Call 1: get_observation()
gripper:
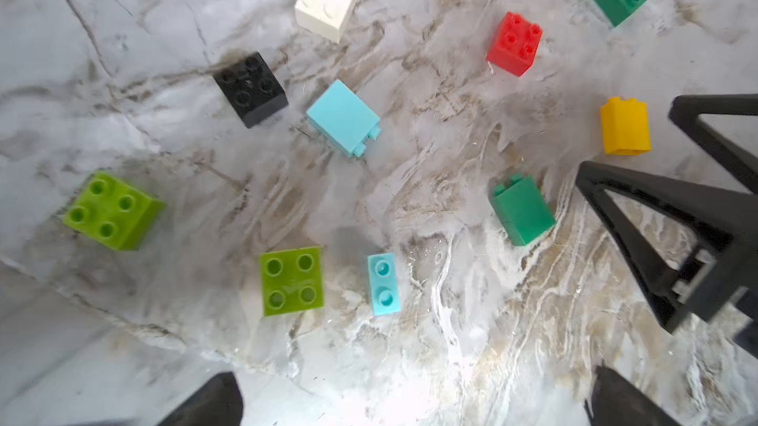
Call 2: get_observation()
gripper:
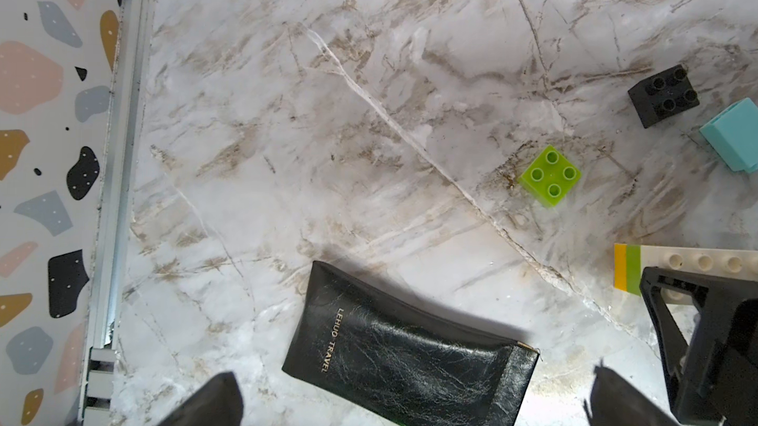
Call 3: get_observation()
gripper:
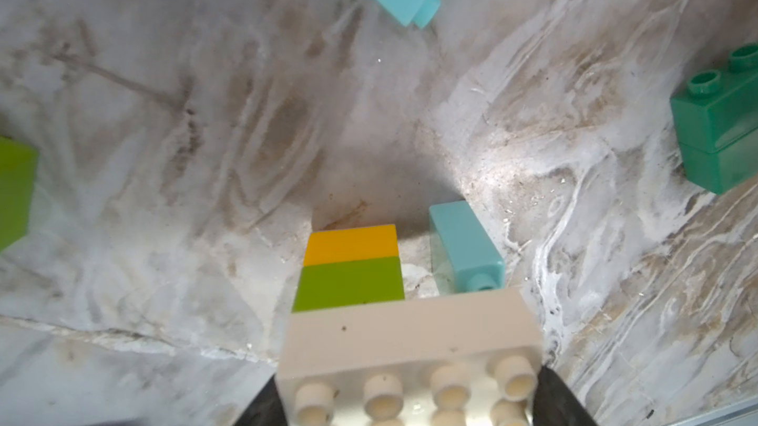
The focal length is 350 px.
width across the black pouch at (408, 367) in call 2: 8 centimetres
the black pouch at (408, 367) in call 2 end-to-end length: 17 centimetres
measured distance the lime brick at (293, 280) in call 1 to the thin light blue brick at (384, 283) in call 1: 5 centimetres
